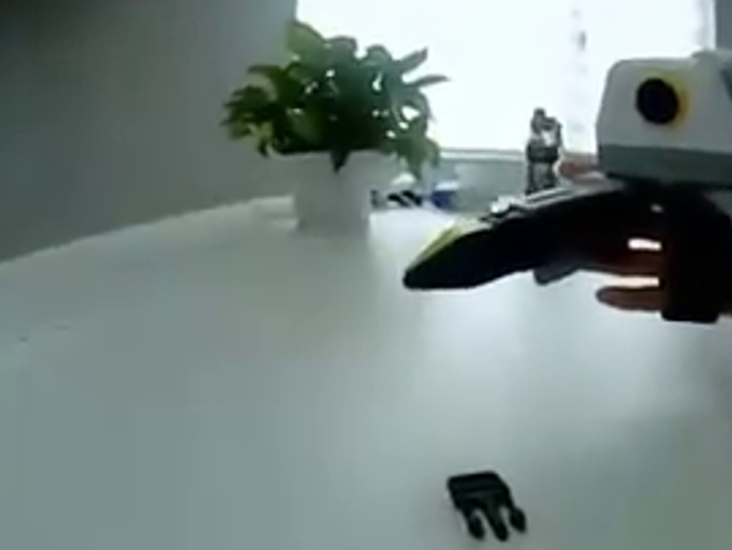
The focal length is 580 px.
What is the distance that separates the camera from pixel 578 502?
18.4 centimetres

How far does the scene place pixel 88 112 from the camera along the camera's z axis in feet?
8.29

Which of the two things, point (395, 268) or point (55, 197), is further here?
point (55, 197)

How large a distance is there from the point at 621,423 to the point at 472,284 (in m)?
0.10

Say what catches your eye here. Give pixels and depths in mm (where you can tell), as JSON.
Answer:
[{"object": "big windows", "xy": [621, 9]}, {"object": "potted plant", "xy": [333, 110], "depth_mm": 939}]

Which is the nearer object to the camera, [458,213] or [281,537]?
[281,537]

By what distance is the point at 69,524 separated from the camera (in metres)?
0.18

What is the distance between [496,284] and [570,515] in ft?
1.20

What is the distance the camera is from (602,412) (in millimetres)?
256

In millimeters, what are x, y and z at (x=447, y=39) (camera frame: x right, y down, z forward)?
(315, -1011, 2291)

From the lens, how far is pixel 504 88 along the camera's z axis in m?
2.28

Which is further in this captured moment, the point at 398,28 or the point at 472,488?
the point at 398,28

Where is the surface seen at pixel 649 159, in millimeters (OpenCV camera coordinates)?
(140, -64, 265)

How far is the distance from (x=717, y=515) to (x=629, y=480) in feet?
0.13

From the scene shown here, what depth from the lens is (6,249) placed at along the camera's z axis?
2707mm

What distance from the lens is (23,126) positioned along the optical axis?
2.59m

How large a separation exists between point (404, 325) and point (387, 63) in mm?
703

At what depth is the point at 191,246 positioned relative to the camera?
2.768 feet
